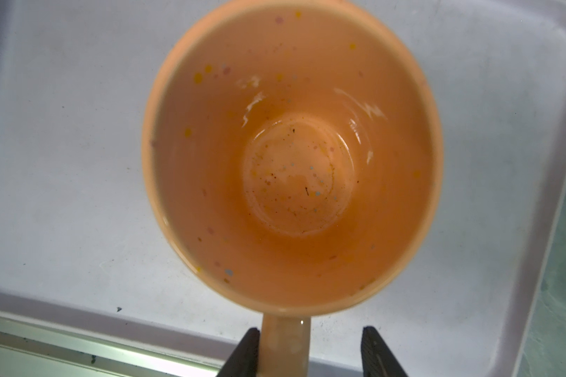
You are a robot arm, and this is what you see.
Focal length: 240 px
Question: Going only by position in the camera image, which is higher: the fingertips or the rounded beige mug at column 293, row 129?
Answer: the rounded beige mug at column 293, row 129

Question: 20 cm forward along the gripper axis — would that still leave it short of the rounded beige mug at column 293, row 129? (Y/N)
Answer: N

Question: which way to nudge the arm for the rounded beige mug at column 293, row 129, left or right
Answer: left

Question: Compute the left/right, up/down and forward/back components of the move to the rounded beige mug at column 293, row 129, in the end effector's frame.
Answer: 1.3 cm to the left; 6.4 cm up; 7.8 cm forward

